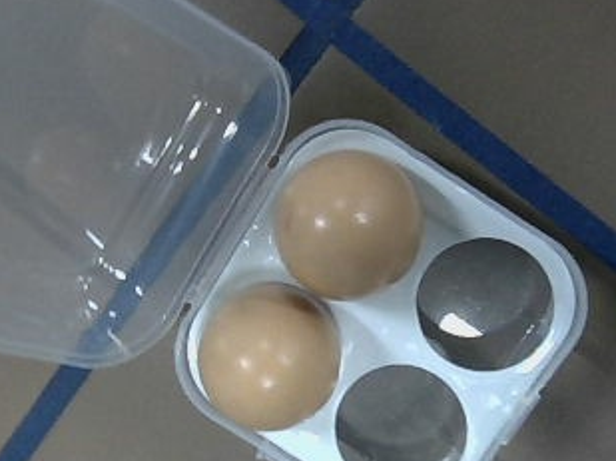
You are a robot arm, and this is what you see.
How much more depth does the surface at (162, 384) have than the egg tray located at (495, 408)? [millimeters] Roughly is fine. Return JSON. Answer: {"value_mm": 46}
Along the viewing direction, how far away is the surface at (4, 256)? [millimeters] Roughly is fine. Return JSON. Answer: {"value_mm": 317}
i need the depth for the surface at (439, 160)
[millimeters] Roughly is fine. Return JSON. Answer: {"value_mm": 297}
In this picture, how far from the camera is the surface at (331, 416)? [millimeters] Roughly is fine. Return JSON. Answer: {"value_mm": 277}
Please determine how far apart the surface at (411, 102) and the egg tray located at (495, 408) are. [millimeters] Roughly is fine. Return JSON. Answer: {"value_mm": 100}
